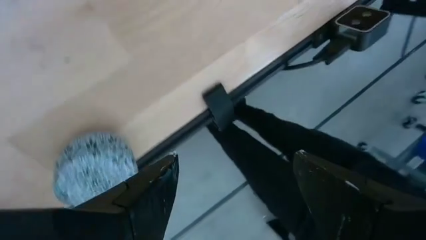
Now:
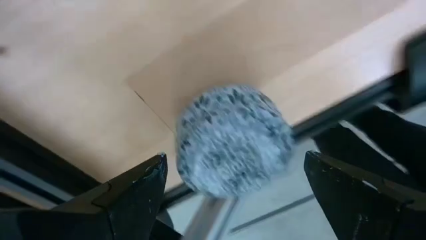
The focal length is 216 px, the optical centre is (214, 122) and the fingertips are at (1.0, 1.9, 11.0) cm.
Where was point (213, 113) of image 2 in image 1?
[73, 157]
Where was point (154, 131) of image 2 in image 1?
[36, 173]
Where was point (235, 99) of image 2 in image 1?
[90, 144]
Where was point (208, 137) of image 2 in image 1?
[71, 173]
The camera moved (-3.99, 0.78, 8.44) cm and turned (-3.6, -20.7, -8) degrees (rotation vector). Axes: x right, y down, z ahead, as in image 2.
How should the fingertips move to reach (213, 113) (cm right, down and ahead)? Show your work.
Same point in image 1: (73, 157)
Lens distortion: small
With the camera's turn undone = (73, 157) rotated by (3.6, 20.7, 8) degrees = (165, 127)
Disparity in x = 165 − 213 = -48 px
Pixels from centre = 165 − 214 = -49 px
Depth = (focal length × move right − pixels from centre × move ahead) / disparity = (216 × (-3.99) − (-49) × 8.44) / (-48) = (-861.84 − (-413.56)) / (-48) = -448.28 / (-48) = 9.3 cm
Right of the camera = (x − centre x) × depth / focal length = (213 − 214) × 9.3 / 216 = 0.0 cm
Down from the camera = (y − centre y) × depth / focal length = (113 − 122) × 9.3 / 216 = -0.4 cm
From the fingertips = (right, down, depth) − fingertips = (0.0, -0.4, 9.3) − (1.0, 1.9, 11.0) = (-1.0, -2.3, -1.7) cm
Would closing now pinch that exact spot? no
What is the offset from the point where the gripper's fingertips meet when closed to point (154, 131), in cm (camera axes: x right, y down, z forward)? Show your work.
Same point in image 1: (36, 173)
Lens distortion: small, but the point shifts too little to triangulate reliably
Estimated depth ≈ 13.7 cm
Right of the camera = (x − centre x) × depth / focal length = (154 − 214) × 13.7 / 216 = -3.8 cm
Down from the camera = (y − centre y) × depth / focal length = (131 − 122) × 13.7 / 216 = 0.6 cm
From the fingertips = (right, down, depth) − fingertips = (-3.8, 0.6, 13.7) − (1.0, 1.9, 11.0) = (-4.8, -1.3, 2.7) cm
Would closing now pinch that exact spot? no
